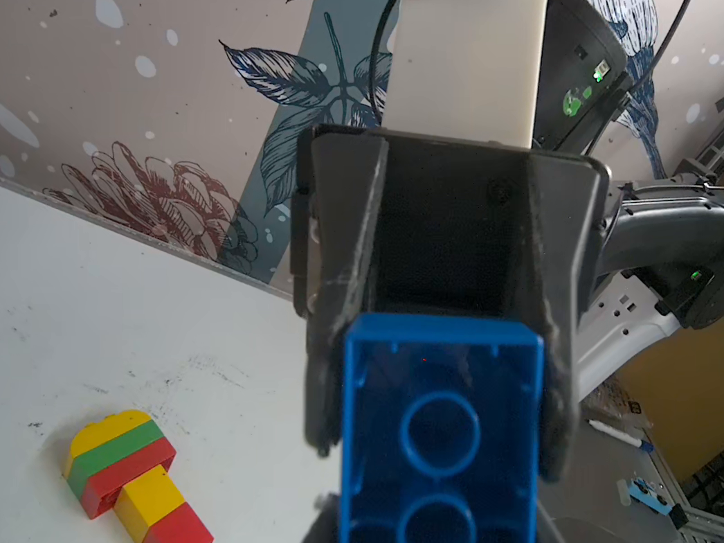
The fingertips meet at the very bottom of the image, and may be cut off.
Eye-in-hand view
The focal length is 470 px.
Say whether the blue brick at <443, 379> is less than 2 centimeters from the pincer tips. No
